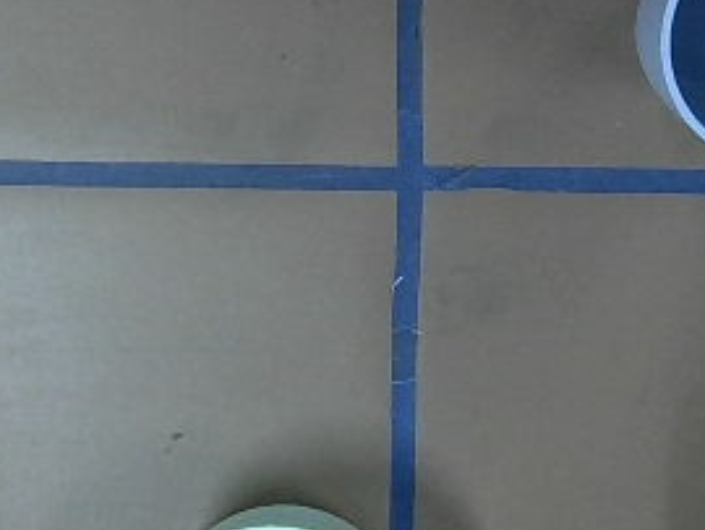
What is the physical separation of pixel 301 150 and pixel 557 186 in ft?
0.331

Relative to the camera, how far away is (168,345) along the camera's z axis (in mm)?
495

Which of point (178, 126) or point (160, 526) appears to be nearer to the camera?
point (178, 126)

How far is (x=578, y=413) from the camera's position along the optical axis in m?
0.494

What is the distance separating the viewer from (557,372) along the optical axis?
0.490m

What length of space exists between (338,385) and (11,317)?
5.28 inches

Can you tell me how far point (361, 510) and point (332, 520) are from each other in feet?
0.054

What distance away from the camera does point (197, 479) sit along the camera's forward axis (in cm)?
50.8

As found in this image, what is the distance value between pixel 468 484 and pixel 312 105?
168mm

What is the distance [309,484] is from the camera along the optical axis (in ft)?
1.661

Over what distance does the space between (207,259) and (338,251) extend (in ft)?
0.171

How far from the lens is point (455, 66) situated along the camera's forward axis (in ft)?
1.516

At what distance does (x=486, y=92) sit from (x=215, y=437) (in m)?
0.179

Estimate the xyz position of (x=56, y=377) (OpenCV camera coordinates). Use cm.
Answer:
(-12.0, 4.5, 50.0)

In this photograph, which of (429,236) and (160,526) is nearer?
(429,236)

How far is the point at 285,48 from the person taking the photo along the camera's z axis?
463 millimetres

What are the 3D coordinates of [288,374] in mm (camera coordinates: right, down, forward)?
(-26, 44, 495)

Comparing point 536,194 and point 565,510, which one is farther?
point 565,510

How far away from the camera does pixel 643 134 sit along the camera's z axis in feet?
1.526

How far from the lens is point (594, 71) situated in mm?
460

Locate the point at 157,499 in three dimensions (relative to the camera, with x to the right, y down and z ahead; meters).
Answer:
(-0.080, 0.097, 0.511)
